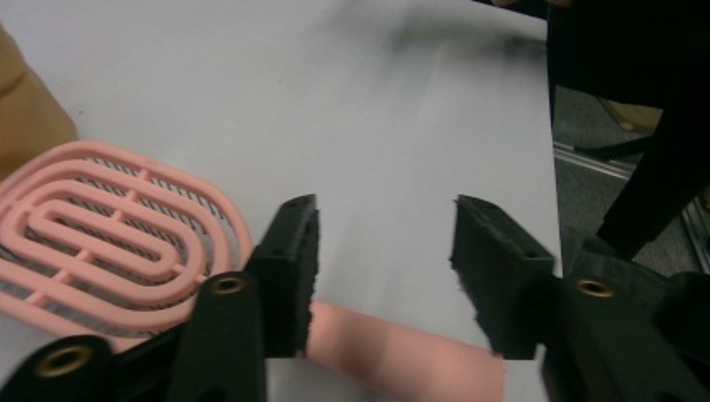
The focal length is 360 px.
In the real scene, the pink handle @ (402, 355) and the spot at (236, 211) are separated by 3.5in, point to point.
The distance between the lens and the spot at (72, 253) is 6.3in.
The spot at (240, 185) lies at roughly 8.3in from the camera.
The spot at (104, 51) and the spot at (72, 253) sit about 7.5in from each other.
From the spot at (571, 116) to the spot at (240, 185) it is 64.9in.
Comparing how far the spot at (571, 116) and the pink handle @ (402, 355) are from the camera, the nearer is the pink handle @ (402, 355).
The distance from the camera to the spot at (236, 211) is 6.1in.
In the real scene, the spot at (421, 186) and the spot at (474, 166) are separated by 1.8in, point to point.
